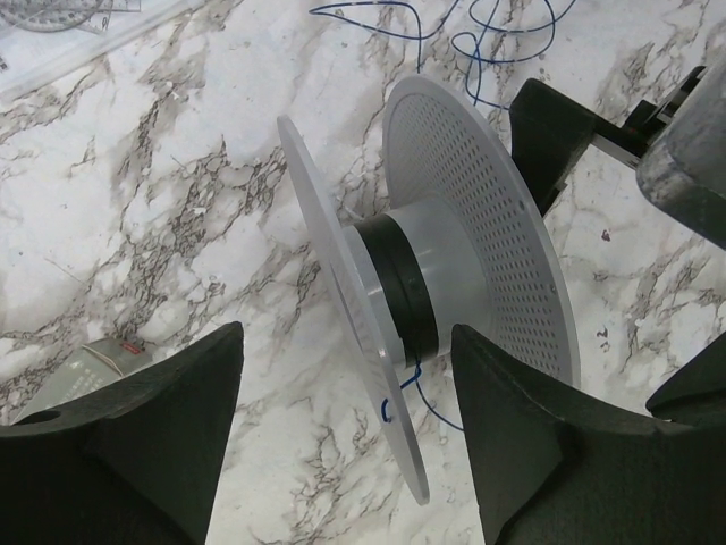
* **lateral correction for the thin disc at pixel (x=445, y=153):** right
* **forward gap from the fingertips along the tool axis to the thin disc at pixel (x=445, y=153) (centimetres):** 8.3
